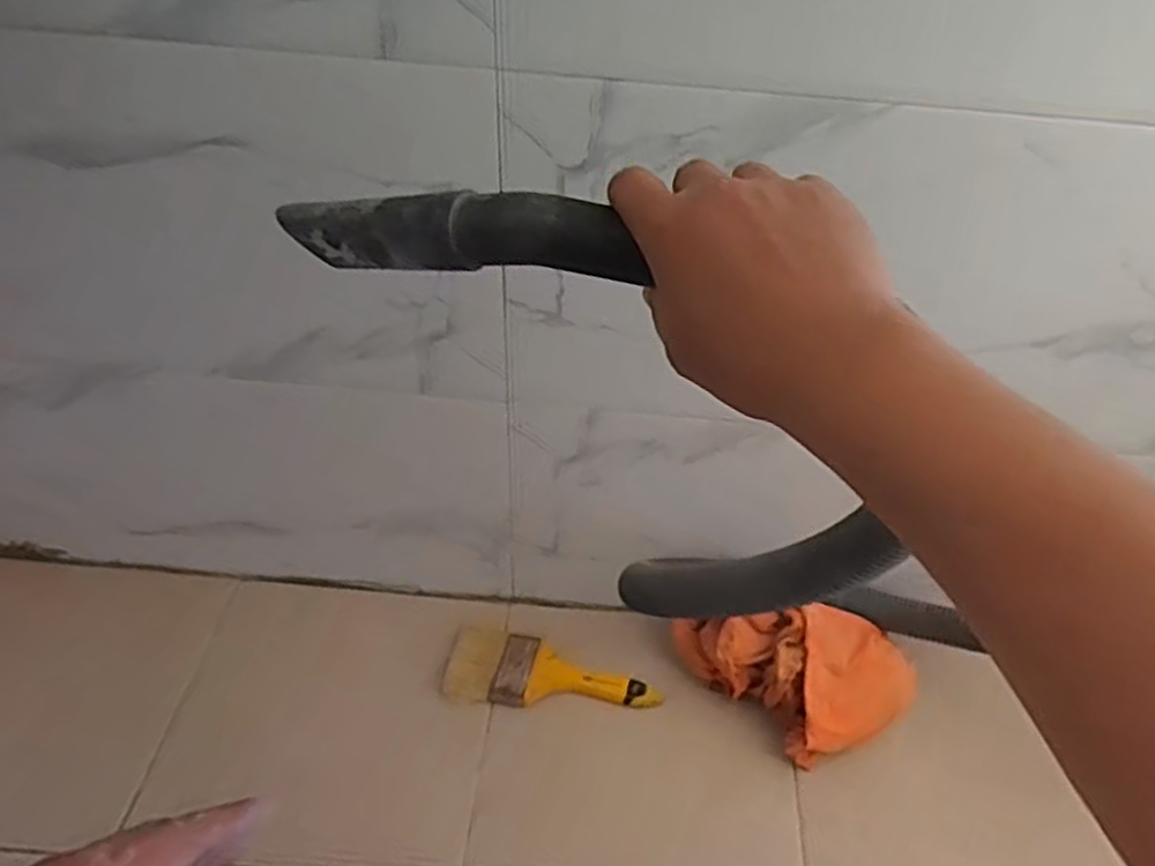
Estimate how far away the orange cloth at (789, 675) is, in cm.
86.2
